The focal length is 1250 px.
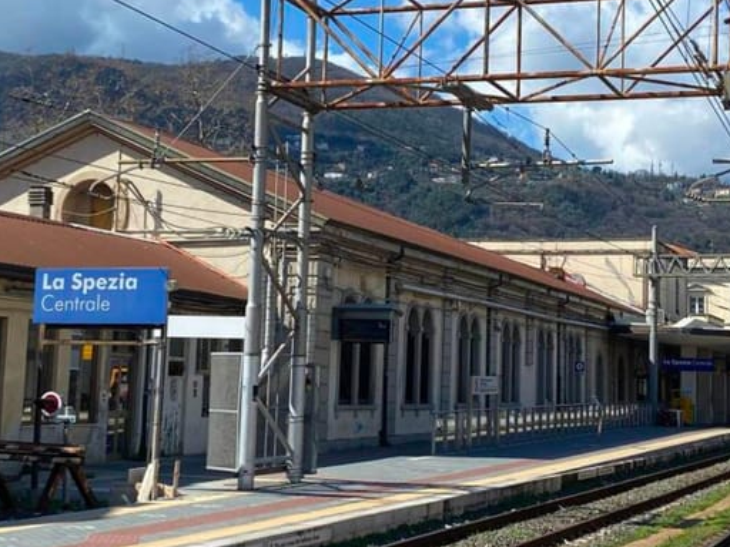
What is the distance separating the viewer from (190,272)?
26771 mm

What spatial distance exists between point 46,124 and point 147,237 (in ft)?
73.4

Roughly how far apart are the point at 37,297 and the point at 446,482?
749cm

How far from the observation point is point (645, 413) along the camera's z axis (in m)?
48.3

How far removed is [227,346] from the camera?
28091 mm

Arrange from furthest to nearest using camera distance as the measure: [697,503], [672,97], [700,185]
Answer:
[700,185] > [697,503] > [672,97]

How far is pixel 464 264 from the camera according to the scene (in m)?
35.9

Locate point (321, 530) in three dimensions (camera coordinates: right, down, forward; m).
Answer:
(-0.49, 2.96, 14.62)

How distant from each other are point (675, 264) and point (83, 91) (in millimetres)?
35662

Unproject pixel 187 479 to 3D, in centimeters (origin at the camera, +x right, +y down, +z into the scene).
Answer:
(-285, 331, 2056)

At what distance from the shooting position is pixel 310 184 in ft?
65.4

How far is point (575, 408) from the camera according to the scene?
132 feet

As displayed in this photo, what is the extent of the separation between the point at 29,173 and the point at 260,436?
13278 mm

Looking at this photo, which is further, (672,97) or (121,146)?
(121,146)

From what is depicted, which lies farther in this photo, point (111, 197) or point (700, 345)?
point (700, 345)

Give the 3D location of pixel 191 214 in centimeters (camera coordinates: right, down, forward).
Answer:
(-401, -138, 2939)

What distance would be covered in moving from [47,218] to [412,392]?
36.4 feet

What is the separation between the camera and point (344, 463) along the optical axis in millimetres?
24994

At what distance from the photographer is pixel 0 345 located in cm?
2117

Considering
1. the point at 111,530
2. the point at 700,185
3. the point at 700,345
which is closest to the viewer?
the point at 111,530

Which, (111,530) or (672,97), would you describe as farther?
(672,97)

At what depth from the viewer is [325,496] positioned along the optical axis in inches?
721

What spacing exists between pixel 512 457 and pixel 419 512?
35.2 feet
